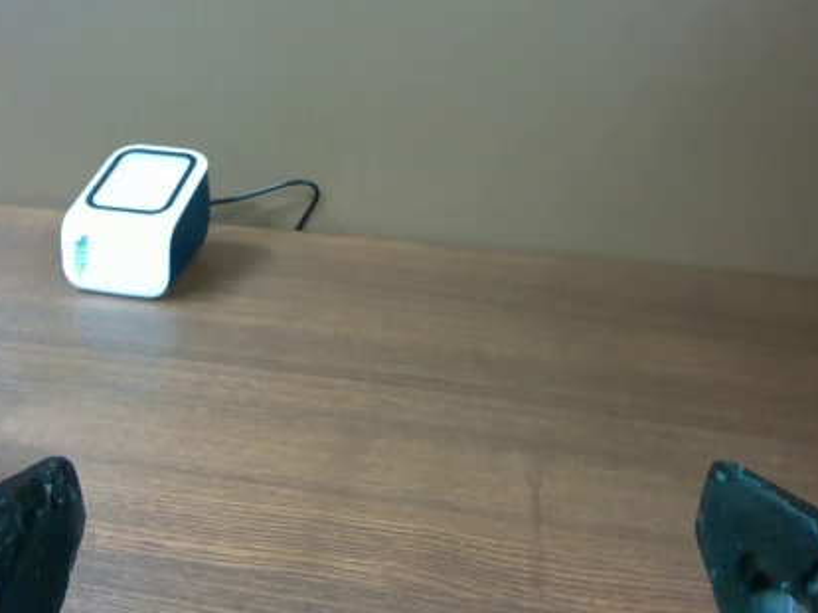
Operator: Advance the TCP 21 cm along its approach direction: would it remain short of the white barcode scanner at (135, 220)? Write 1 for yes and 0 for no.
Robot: 1
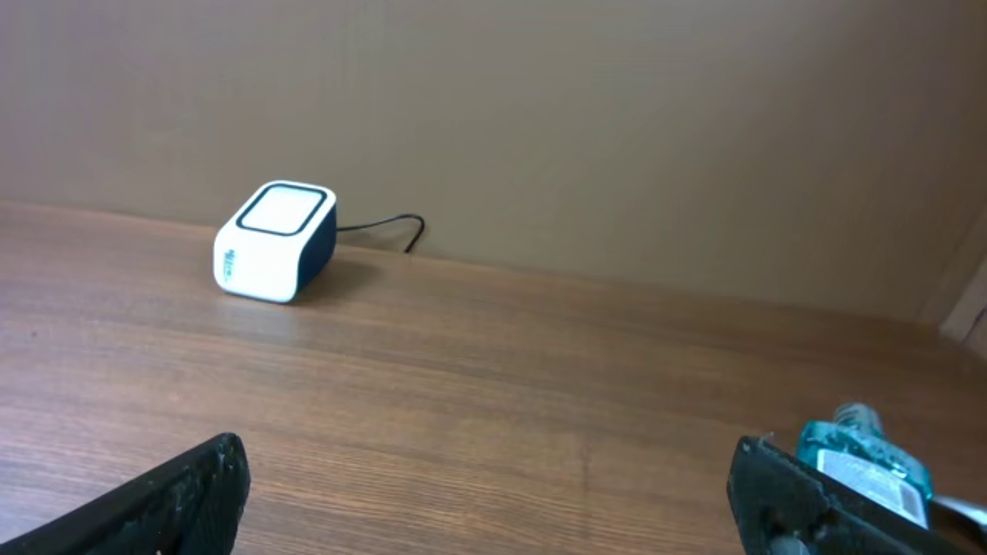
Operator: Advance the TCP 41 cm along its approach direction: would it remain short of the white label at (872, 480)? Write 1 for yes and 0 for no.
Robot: 0
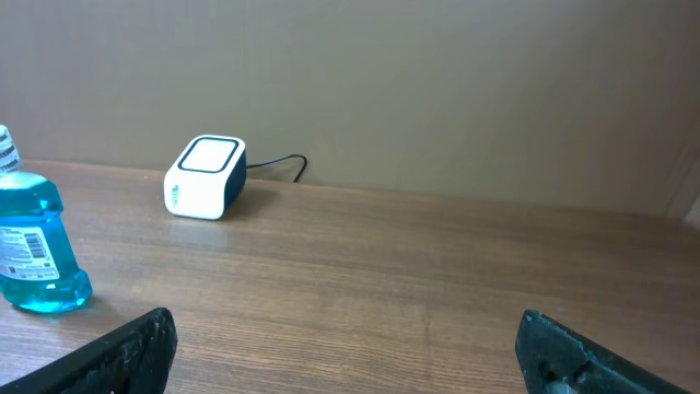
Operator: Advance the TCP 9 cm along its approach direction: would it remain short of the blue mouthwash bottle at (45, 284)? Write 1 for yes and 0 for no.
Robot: 1
